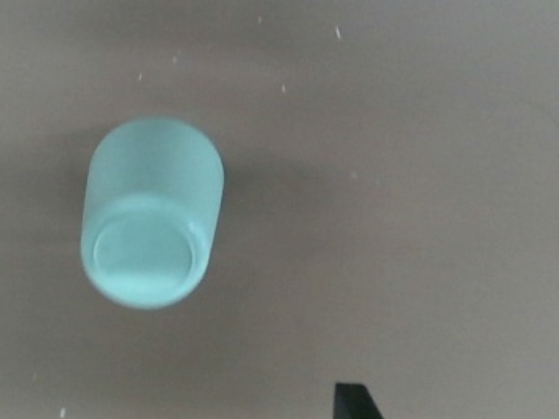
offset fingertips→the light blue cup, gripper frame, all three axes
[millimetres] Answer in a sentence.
For the tool tip to get to the light blue cup, move it 8 mm left, 41 mm up and 114 mm forward.
